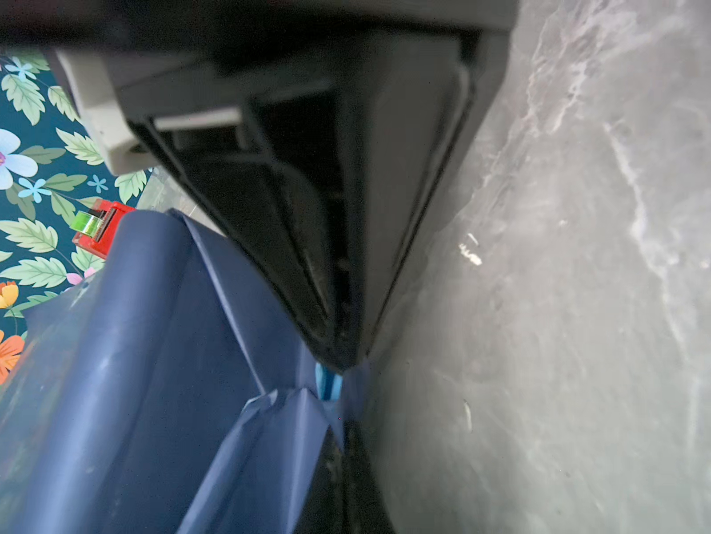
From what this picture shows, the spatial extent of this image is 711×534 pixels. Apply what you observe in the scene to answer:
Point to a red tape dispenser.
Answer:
(97, 231)

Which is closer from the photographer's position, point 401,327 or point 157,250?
point 157,250

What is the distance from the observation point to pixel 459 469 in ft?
0.30

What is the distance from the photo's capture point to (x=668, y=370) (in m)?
0.07

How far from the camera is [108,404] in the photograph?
73 millimetres

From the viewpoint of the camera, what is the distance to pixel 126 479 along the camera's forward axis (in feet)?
0.23

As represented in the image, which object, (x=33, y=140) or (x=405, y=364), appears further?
(x=33, y=140)

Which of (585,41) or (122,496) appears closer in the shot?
(122,496)

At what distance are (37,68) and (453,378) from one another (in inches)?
30.17

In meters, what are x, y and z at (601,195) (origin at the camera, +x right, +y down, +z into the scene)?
(0.080, -0.022, 0.099)

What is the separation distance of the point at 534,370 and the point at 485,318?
0.02m

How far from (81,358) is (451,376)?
110mm

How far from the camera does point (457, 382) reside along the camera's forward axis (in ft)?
0.33

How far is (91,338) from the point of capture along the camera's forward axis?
7.9cm

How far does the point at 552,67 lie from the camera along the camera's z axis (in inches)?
5.10

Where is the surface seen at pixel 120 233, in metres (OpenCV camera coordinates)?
(-0.077, -0.010, 0.095)

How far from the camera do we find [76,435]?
0.224ft
